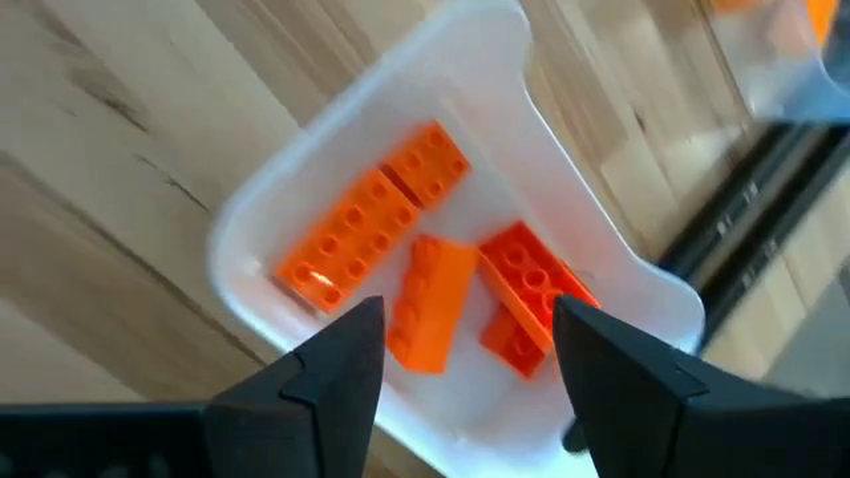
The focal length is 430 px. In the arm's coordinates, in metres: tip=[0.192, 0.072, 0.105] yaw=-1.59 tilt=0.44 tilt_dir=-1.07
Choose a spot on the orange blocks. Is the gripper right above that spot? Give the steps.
Orange blocks: at (352, 231)
Going straight down, the gripper lands at: (377, 254)
Gap right in the image ≈ -0.011 m
Gap up in the image ≈ 0.011 m
Image right, in the arm's axes = (cos(yaw), sin(yaw)) = (cos(-1.59), sin(-1.59)) = (-0.019, -1.000)
Image up, in the arm's axes = (-sin(yaw), cos(yaw)) = (1.000, -0.019)
Move = gap right * image right + gap up * image up = -0.011 * (-0.019, -1.000) + 0.011 * (1.000, -0.019) = (0.011, 0.011) m
Target = tip + move = (0.192, 0.072) + (0.011, 0.011) = (0.203, 0.083) m
Length of the move = sqrt(0.011^2 + 0.011^2) = 0.016 m
Lined up (within 0.02 m)? 0.016 < 0.02, so yes
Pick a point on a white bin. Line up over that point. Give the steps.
White bin: at (545, 174)
Going straight down, the gripper lands at: (377, 254)
Gap right in the image ≈ 0.100 m
Gap up in the image ≈ 0.037 m
Image right, in the arm's axes = (cos(yaw), sin(yaw)) = (cos(-1.59), sin(-1.59)) = (-0.019, -1.000)
Image up, in the arm's axes = (-sin(yaw), cos(yaw)) = (1.000, -0.019)
Move = gap right * image right + gap up * image up = 0.100 * (-0.019, -1.000) + 0.037 * (1.000, -0.019) = (0.035, -0.101) m
Target = tip + move = (0.192, 0.072) + (0.035, -0.101) = (0.227, -0.029) m
Length of the move = sqrt(0.035^2 + (-0.101)^2) = 0.107 m
Lined up to begin with (within 0.02 m)? 0.107 >= 0.02, so no
